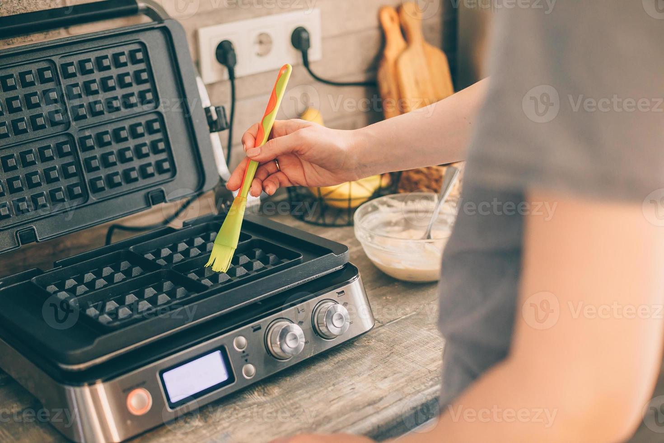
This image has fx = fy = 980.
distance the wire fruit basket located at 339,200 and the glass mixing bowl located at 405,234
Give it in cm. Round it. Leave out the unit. 14
